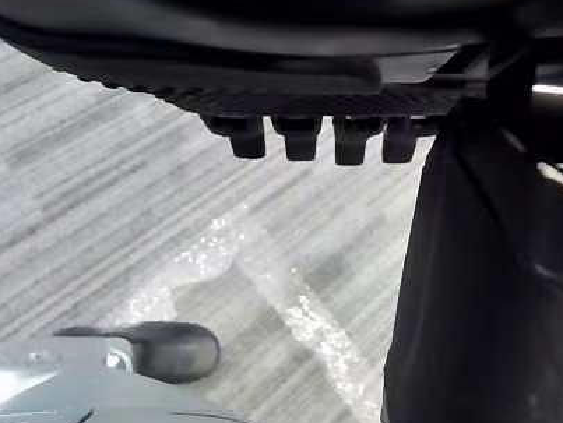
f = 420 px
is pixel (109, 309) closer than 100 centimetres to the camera yep
